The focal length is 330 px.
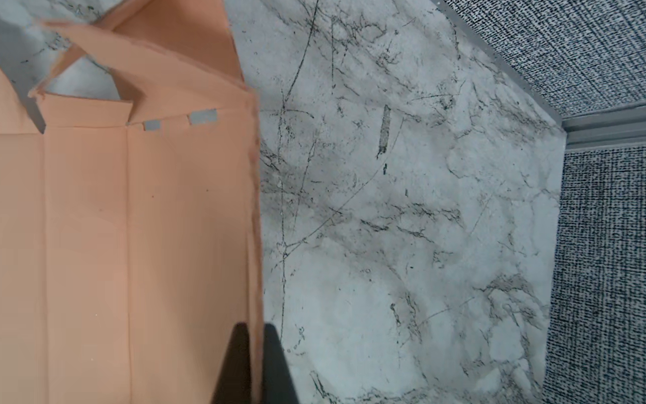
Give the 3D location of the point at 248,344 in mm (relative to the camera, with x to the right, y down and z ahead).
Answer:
(-19, 32, 85)

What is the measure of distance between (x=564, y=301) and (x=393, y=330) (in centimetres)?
31.4

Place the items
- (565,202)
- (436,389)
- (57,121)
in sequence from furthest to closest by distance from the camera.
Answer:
1. (565,202)
2. (436,389)
3. (57,121)

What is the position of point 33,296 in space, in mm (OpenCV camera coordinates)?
(-139, 43, 144)

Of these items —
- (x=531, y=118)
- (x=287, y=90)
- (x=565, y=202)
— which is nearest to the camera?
(x=287, y=90)

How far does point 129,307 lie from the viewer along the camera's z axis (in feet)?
0.552

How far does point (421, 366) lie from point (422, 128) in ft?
0.627

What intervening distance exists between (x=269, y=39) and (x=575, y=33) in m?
0.357

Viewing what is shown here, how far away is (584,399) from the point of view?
0.469 meters

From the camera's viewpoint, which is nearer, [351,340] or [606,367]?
[351,340]

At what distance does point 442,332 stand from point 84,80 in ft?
1.101

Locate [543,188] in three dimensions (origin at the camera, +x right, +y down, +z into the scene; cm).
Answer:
(25.0, -2.0, 45.1)

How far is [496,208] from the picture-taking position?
0.393 metres

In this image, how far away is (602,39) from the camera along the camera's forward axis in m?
0.404

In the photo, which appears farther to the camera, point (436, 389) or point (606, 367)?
point (606, 367)

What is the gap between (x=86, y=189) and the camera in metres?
0.151

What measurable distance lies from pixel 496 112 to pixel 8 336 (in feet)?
1.466

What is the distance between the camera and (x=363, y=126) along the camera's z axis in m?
0.283

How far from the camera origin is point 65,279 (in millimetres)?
151

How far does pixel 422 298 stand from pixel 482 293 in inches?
3.31

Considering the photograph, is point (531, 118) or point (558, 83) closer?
point (531, 118)

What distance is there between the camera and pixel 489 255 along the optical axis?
1.253 ft

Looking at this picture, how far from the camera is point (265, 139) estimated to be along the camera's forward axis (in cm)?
22.9
